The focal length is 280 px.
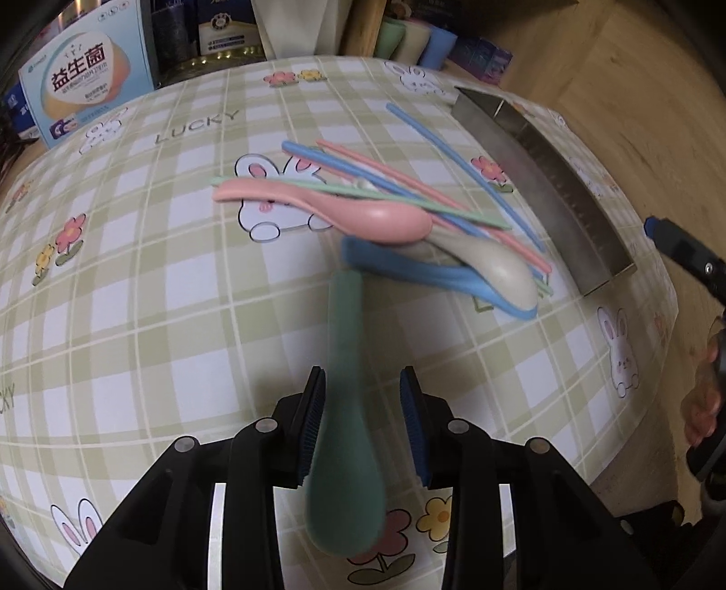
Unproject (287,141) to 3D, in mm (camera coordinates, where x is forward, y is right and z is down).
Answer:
(187, -57, -125)

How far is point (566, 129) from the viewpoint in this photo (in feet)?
1.453

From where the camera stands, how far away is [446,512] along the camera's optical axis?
11.7cm

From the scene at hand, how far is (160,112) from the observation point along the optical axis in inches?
8.30

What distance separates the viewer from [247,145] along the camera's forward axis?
198mm

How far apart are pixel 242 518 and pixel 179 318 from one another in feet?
0.409

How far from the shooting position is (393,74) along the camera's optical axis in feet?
1.012

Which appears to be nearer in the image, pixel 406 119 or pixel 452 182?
pixel 452 182

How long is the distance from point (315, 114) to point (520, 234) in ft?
0.742

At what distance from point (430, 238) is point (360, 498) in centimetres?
15.4

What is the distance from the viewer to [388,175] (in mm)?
207

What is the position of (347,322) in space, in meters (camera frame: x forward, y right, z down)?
(0.141, -0.007, 0.010)

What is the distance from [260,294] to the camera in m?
0.149

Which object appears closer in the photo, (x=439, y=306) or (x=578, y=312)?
(x=439, y=306)

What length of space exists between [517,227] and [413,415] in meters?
0.203

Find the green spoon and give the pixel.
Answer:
(345, 453)

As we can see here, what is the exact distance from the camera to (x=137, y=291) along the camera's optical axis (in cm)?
13.4
